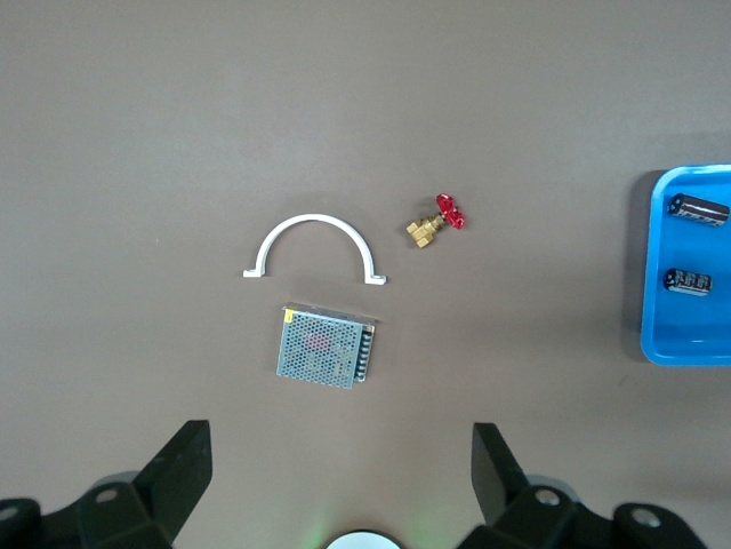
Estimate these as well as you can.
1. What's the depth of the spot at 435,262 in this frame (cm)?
62.3 cm.
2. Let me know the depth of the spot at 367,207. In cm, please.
61.6 cm.
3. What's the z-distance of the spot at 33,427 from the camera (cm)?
71.4 cm.
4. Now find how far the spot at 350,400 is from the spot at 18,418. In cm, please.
54.3 cm.
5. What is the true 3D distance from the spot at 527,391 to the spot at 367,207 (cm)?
35.4 cm.
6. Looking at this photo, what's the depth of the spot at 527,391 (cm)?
64.6 cm.
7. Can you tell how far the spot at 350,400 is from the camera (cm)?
66.9 cm.
